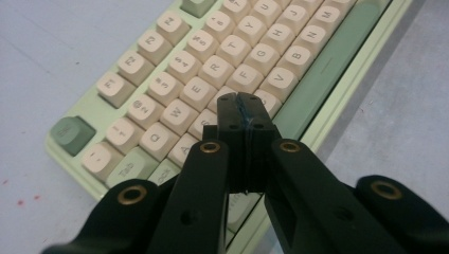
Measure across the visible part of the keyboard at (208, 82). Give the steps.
Actual size ≈ 21.2 cm
Opposite edges: (62, 116), (383, 43)
Size in pixels = sqrt((383 - 62)^2 + (116 - 43)^2) = 329 px
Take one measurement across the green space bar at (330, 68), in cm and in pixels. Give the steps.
Actual size ≈ 1.7 cm
Opposite edges: (316, 58), (341, 75)
Size in pixels = sqrt((341 - 316)^2 + (75 - 58)^2) = 30 px
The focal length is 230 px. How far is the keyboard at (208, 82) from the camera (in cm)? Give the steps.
Distance = focal length * actual size / size in pixels = 230 * 21.2 / 329 = 14.8 cm
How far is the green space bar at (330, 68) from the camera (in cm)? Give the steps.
Distance = focal length * actual size / size in pixels = 230 * 1.7 / 30 = 13.0 cm
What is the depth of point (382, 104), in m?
0.15
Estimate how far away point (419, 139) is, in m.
0.14
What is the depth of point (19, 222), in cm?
15.7
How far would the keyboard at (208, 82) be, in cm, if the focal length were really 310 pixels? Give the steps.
Distance = focal length * actual size / size in pixels = 310 * 21.2 / 329 = 20.0 cm
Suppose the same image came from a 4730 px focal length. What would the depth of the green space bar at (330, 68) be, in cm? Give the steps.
Distance = focal length * actual size / size in pixels = 4730 * 1.7 / 30 = 268.0 cm
